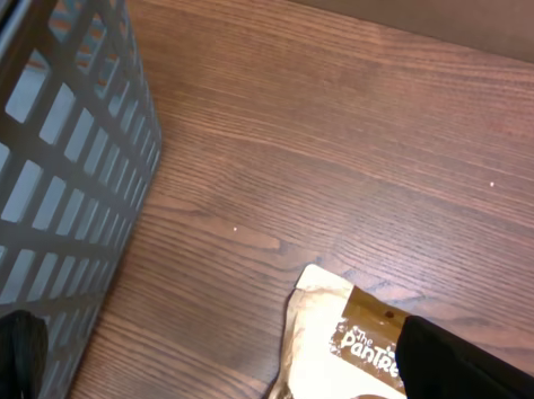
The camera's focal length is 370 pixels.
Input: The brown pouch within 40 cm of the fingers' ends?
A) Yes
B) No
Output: A
